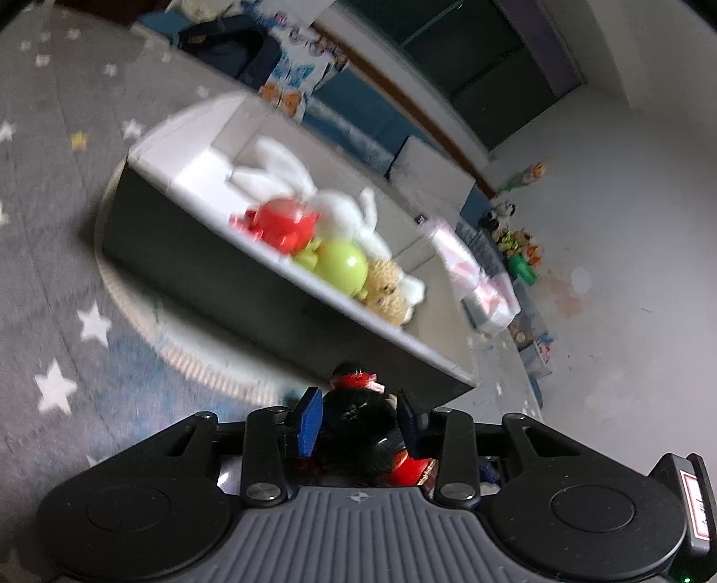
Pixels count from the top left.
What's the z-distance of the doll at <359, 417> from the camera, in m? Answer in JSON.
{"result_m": 0.16}

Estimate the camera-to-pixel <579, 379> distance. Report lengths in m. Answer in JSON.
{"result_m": 1.78}

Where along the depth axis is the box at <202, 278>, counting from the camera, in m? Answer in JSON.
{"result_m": 0.17}

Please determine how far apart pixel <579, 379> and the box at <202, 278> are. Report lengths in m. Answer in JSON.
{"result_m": 2.23}

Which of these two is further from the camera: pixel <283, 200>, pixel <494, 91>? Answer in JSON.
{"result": "pixel <494, 91>"}

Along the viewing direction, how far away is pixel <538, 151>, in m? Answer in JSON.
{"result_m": 2.40}

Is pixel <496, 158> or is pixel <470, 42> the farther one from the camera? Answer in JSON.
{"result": "pixel <496, 158>"}

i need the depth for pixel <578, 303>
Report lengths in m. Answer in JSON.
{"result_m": 1.91}

